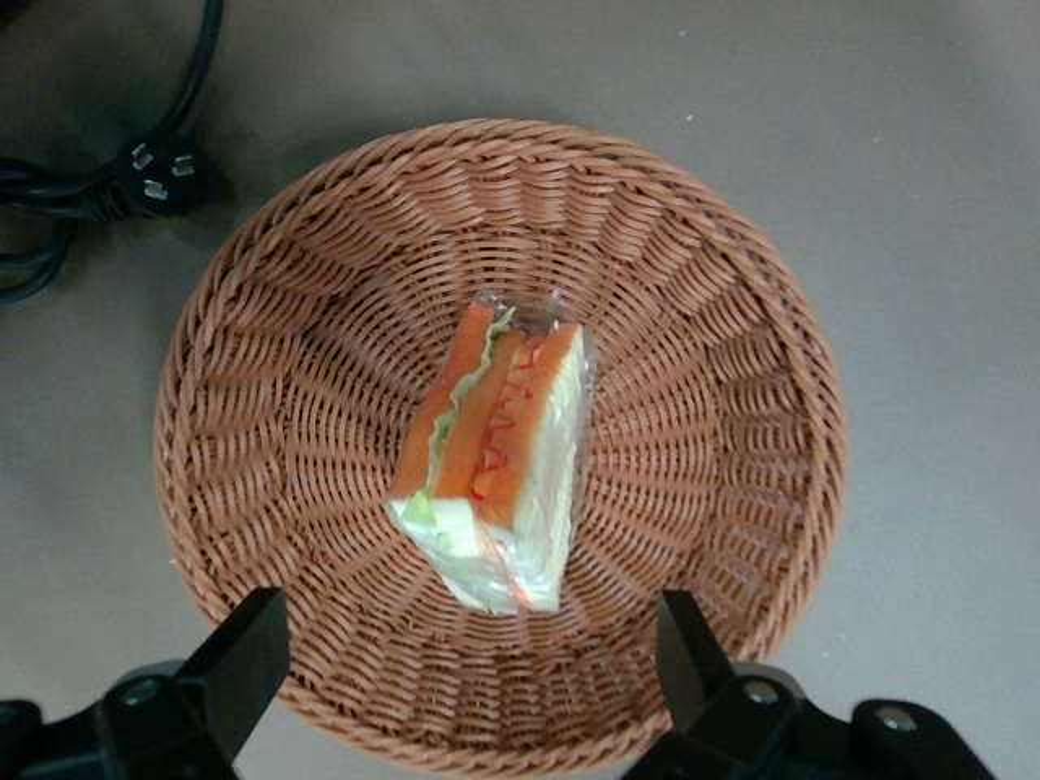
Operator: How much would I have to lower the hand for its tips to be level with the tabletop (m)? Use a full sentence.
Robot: The fingertips are 0.160 m off the tabletop.
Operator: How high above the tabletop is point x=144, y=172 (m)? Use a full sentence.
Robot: Relative to the tabletop, the height of point x=144, y=172 is 0.030 m.
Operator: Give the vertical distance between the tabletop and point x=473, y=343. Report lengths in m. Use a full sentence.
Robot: Relative to the tabletop, the height of point x=473, y=343 is 0.050 m.
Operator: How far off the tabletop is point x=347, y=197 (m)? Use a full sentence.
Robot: Relative to the tabletop, the height of point x=347, y=197 is 0.049 m.
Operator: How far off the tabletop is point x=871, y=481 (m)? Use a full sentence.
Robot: Relative to the tabletop, the height of point x=871, y=481 is 0.000 m.
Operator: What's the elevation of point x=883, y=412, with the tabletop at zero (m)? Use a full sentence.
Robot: Relative to the tabletop, the height of point x=883, y=412 is 0.000 m.
